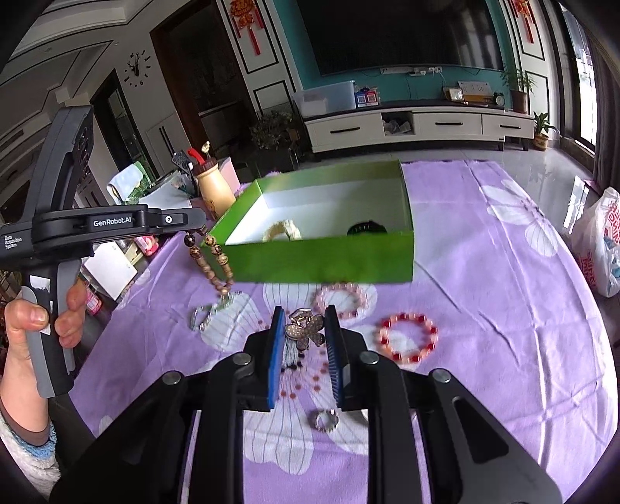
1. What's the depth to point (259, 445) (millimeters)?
Close to 160 mm.
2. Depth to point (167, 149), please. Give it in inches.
I'd estimate 95.2 in.
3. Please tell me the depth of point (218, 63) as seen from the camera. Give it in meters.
Roughly 2.645 m.
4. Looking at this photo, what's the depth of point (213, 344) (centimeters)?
I'd estimate 26.5 cm.
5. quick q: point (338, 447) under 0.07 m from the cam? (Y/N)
N
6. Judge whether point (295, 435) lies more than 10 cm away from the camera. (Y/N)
Y
